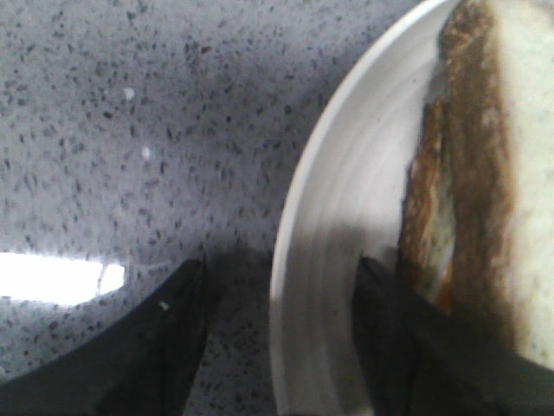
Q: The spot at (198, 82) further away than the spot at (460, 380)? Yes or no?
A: Yes.
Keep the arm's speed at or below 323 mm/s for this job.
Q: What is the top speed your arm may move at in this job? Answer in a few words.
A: 323 mm/s at most
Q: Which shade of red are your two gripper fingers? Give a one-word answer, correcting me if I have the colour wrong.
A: Black
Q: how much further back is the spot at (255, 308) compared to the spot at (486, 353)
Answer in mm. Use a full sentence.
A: Measured from the camera, the spot at (255, 308) sits behind the spot at (486, 353) by 54 mm.
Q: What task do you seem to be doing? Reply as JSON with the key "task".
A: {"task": "handling bread on a plate"}
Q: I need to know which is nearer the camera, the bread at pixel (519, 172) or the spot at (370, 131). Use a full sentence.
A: Comparing the bread at pixel (519, 172) with the spot at (370, 131), the nearer to the camera is the bread at pixel (519, 172).
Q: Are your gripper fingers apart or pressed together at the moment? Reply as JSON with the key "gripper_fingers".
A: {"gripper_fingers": "apart"}
